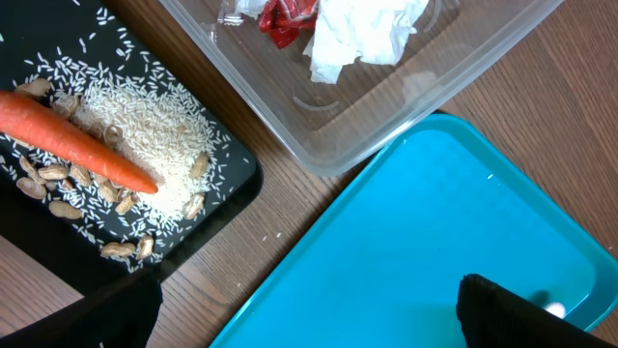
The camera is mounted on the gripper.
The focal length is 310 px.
true distance the spot at column 289, row 316 to the spot at column 366, row 265 (cm) = 9.5
distance between the spot at column 328, row 85 and the spot at column 227, row 103 (cm) = 8.7
depth at the spot at column 126, row 125 (cm) = 25.2
